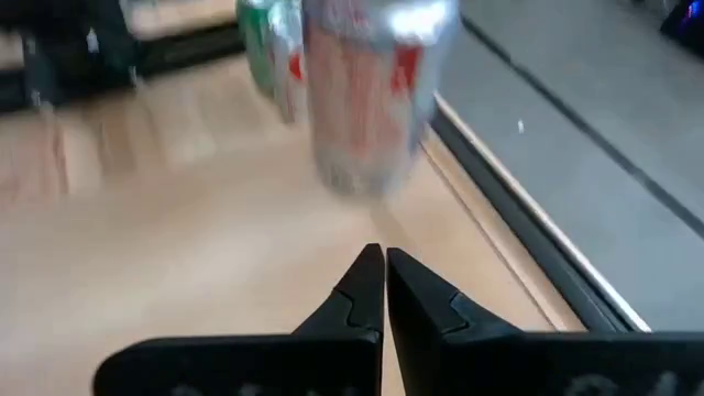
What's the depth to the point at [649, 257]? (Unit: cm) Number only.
133.1
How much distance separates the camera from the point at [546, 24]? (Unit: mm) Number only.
2163
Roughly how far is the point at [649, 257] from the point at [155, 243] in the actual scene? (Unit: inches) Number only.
65.8
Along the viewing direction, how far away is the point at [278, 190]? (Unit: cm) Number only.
21.9
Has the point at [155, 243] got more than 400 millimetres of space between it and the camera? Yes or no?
no
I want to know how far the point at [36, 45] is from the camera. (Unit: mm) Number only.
455
